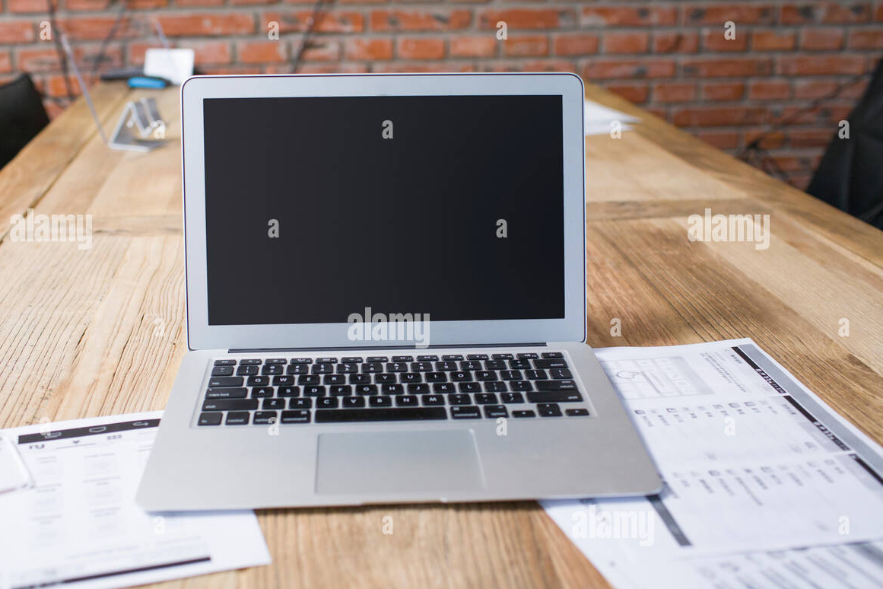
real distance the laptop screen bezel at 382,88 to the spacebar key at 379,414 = 26.4 cm
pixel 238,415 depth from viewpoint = 79.6 cm
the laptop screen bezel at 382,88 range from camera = 88.9 cm
